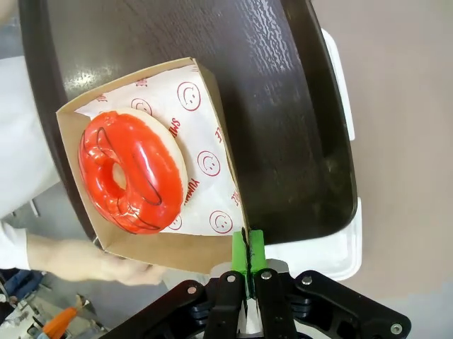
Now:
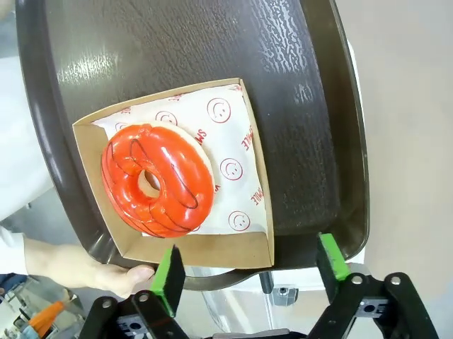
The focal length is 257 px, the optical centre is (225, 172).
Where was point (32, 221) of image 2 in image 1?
[43, 229]
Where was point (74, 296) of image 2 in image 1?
[87, 302]
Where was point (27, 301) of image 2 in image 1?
[40, 310]
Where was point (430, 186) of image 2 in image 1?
[426, 179]
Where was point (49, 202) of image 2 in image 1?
[58, 210]
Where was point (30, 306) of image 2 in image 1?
[43, 314]
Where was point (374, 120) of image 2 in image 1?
[364, 116]
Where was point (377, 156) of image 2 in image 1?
[370, 151]
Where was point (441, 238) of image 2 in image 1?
[441, 230]
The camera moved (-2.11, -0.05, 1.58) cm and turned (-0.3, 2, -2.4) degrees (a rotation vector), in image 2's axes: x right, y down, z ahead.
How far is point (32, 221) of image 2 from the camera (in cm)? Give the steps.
Match in image 1: (43, 229)
Lens distortion: too large to triangulate
Depth ≈ 249.8 cm
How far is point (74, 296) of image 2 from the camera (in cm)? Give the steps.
Match in image 1: (87, 302)
Lens distortion: too large to triangulate
Depth ≈ 283.5 cm
